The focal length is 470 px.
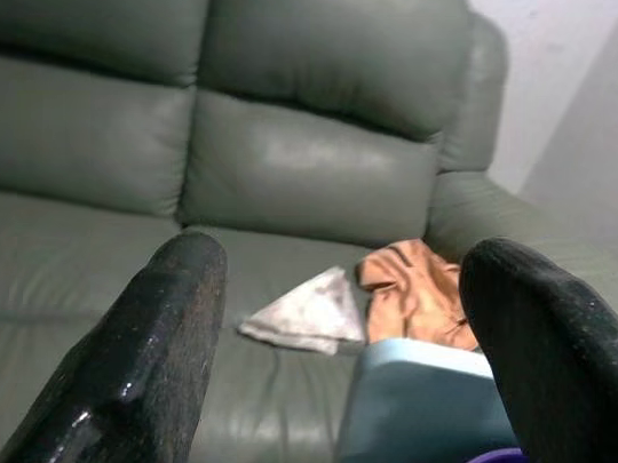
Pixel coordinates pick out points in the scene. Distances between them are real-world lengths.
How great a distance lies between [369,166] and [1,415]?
0.703 meters

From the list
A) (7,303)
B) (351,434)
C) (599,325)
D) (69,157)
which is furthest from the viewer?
(69,157)

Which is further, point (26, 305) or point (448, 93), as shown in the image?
point (448, 93)

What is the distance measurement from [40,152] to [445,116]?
79.6 centimetres

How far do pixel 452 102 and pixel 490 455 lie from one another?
793 millimetres

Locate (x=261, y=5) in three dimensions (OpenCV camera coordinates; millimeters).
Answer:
(-85, -405, 815)

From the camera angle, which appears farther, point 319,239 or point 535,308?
point 319,239

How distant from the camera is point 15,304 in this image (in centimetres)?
56.8

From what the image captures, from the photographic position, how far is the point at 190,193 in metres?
0.865

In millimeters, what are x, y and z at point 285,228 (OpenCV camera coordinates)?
(-45, -6, 896)

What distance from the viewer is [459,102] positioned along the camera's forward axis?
100.9 centimetres

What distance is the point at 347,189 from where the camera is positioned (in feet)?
2.976

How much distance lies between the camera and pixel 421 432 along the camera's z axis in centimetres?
39.8

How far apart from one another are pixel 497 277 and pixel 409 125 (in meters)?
0.911

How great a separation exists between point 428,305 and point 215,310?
736mm

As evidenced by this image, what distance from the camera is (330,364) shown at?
633mm

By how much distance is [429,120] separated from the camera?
37.86 inches

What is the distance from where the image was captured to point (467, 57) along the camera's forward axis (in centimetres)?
99.7

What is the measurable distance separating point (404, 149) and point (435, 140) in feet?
0.296

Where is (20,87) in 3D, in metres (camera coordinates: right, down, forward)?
(-0.518, -0.259, 0.822)

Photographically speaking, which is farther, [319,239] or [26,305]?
[319,239]

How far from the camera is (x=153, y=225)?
0.833 meters

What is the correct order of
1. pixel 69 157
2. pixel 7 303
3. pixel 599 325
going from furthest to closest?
pixel 69 157 > pixel 7 303 > pixel 599 325
